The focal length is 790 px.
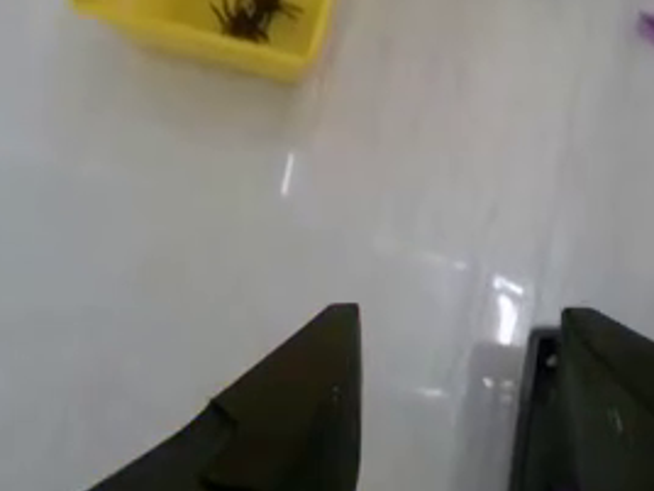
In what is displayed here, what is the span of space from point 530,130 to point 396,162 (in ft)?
0.235

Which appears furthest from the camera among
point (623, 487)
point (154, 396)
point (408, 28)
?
point (408, 28)

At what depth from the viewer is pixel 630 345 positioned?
0.090 m

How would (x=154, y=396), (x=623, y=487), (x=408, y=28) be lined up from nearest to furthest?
(x=623, y=487) < (x=154, y=396) < (x=408, y=28)

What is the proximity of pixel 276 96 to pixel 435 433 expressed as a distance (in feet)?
0.595

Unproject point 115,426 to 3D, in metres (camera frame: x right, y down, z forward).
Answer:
(-0.094, 0.081, 0.370)

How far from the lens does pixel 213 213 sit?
387 millimetres

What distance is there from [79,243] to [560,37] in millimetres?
264

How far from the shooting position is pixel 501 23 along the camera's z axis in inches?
16.01

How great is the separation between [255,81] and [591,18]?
0.598 ft

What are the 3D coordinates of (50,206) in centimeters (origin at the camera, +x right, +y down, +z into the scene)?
(-13.1, -1.9, 38.7)

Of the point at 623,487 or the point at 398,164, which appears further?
the point at 398,164

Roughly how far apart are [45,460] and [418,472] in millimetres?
167

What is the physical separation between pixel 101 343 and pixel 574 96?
264 millimetres

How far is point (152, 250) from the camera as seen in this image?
38.4 centimetres

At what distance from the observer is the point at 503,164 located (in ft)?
1.291

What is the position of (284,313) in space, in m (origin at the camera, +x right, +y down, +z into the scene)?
(-0.019, 0.032, 0.380)

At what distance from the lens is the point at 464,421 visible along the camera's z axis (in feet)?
1.220

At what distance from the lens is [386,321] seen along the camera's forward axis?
0.379m

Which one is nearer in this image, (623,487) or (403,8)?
(623,487)

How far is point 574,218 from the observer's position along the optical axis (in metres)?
0.389

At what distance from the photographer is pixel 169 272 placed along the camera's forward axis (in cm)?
38.2
